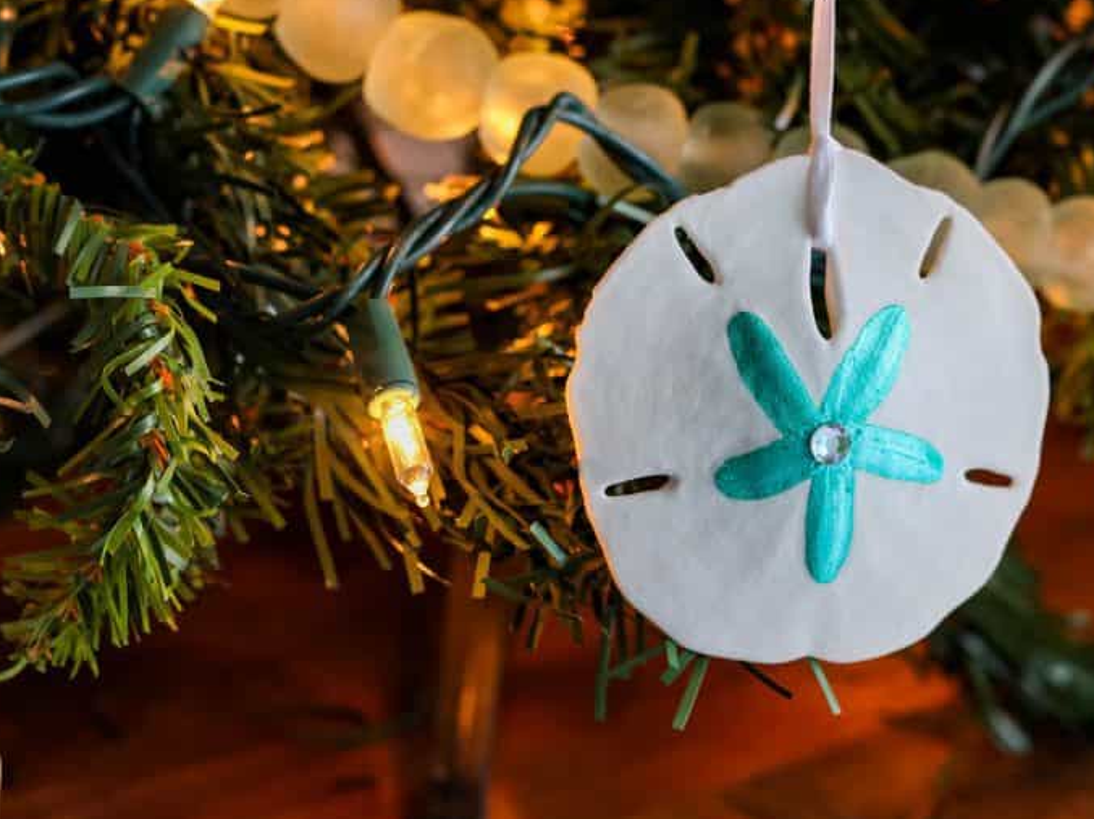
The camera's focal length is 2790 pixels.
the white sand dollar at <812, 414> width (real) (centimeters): 7
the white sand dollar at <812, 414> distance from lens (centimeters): 40
